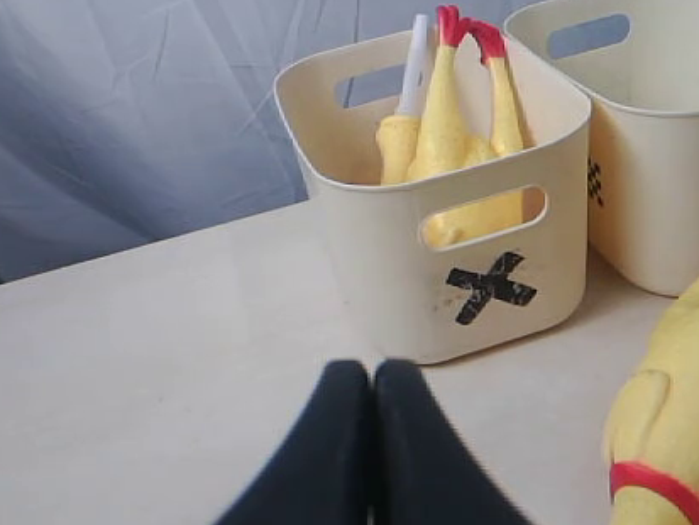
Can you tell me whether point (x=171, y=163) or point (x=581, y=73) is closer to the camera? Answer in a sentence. Between point (x=581, y=73) and point (x=171, y=163), the nearer to the camera turns out to be point (x=581, y=73).
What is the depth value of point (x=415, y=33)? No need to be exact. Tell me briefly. The z-distance from the camera to point (x=415, y=33) is 66 cm.
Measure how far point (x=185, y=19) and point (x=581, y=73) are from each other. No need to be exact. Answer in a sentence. Point (x=581, y=73) lies at a distance from point (x=185, y=19) of about 38 cm.
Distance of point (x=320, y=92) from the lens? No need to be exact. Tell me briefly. The camera depth at point (x=320, y=92) is 67 cm.
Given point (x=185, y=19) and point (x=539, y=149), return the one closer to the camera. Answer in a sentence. Checking point (x=185, y=19) against point (x=539, y=149), the one with less depth is point (x=539, y=149).
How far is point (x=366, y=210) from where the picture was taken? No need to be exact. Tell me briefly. The camera depth at point (x=366, y=210) is 47 cm.
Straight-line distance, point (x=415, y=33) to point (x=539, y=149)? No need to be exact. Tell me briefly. distance from point (x=415, y=33) to point (x=539, y=149) is roughly 24 cm
